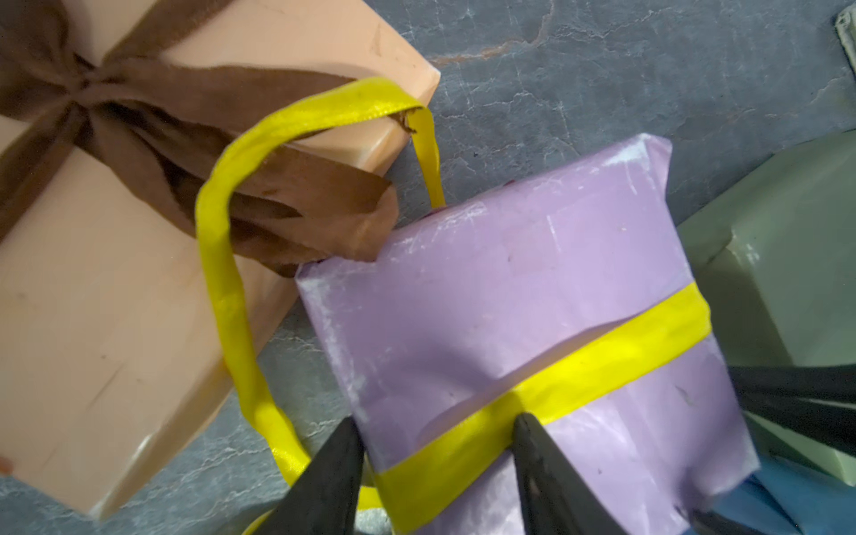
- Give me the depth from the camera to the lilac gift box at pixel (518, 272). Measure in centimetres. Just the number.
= 9.3
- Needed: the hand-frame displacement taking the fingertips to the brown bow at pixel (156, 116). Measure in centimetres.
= left by 7.7, then up by 8.5, then forward by 3.0
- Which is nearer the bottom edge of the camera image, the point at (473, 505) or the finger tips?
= the point at (473, 505)
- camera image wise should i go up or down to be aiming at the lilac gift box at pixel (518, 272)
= up
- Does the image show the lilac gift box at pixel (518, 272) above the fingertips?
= yes
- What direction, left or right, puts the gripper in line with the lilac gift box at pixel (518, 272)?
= right
